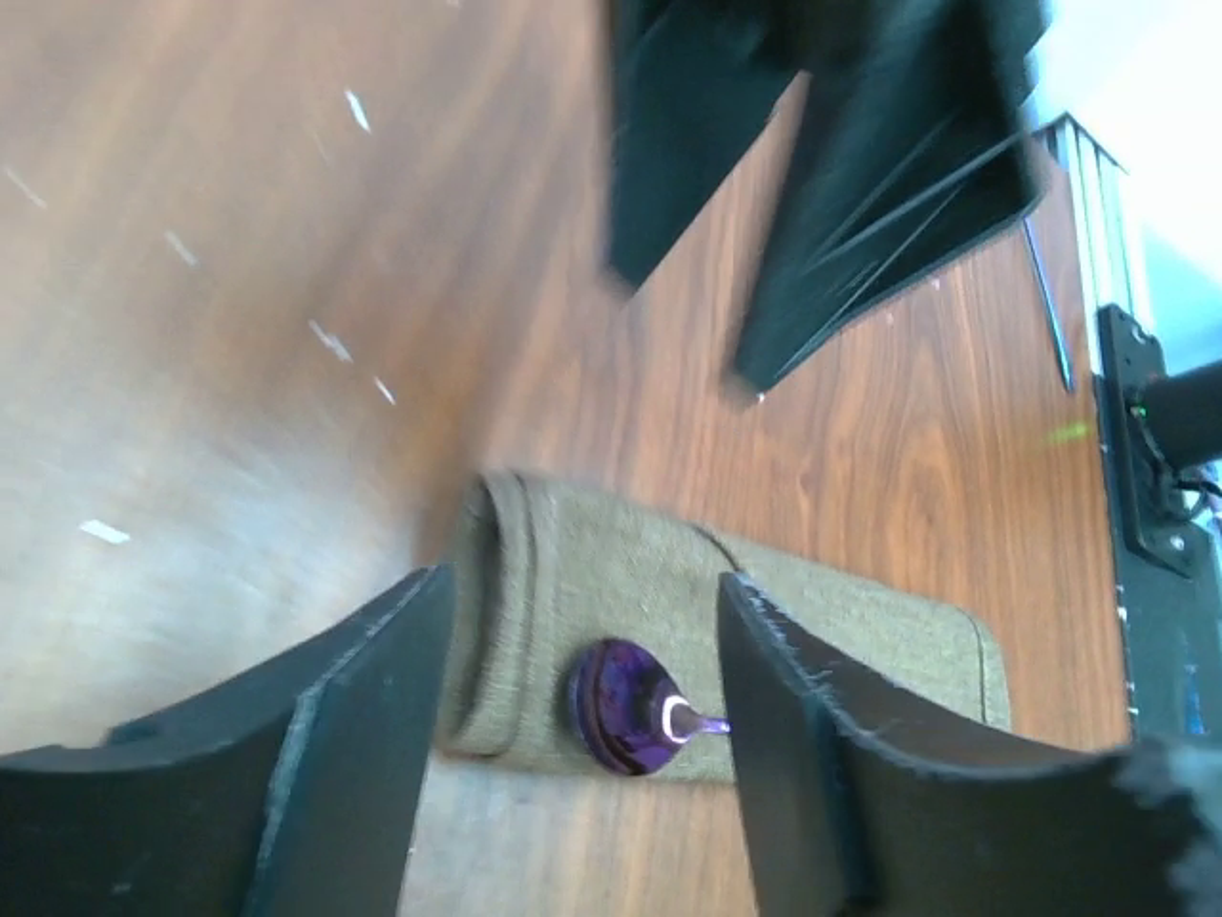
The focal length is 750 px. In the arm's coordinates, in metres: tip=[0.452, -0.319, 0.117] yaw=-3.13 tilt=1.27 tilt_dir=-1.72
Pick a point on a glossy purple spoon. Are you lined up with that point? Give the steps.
Glossy purple spoon: pixel (634, 717)
Where the gripper would land if it went straight down: (481, 635)
Gap right in the picture ≈ 0.050 m
Gap up in the picture ≈ -0.020 m
Picture right, in the arm's axes = (cos(yaw), sin(yaw)) = (cos(-3.13), sin(-3.13)) = (-1.000, -0.012)
Picture up, in the arm's axes = (-sin(yaw), cos(yaw)) = (0.012, -1.000)
Move = gap right × picture right + gap up × picture up = 0.050 × (-1.000, -0.012) + (-0.020) × (0.012, -1.000) = (-0.050, 0.019) m
Target = tip + move = (0.452, -0.319) + (-0.050, 0.019) = (0.402, -0.300) m
Length of the move = √((-0.050)² + 0.019²) = 0.053 m
Lined up (within 0.02 m)? 0.053 ≥ 0.02, so no
